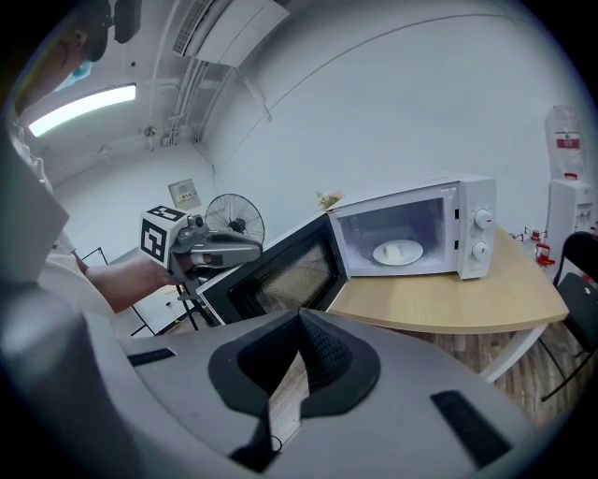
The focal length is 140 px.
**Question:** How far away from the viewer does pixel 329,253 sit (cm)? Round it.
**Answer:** 40 cm

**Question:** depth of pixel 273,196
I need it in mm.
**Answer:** 1787 mm

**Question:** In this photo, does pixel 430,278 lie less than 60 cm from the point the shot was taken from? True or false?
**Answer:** true

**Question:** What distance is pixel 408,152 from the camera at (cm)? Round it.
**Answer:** 77 cm

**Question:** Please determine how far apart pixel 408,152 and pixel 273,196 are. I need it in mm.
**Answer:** 1523 mm

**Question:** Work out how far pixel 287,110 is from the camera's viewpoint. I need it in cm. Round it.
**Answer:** 115 cm

